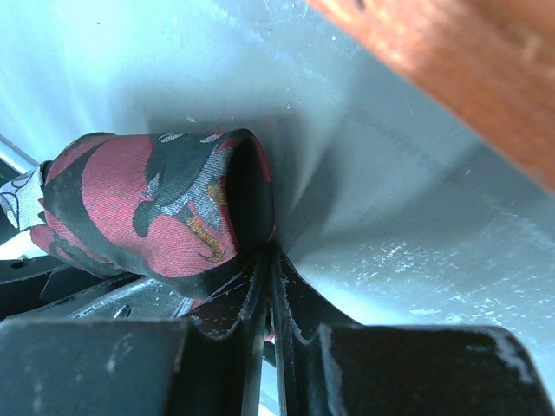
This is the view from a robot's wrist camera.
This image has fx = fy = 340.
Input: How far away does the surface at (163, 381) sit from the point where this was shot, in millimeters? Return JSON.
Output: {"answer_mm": 30}
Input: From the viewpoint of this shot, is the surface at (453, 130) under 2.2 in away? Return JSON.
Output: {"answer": false}
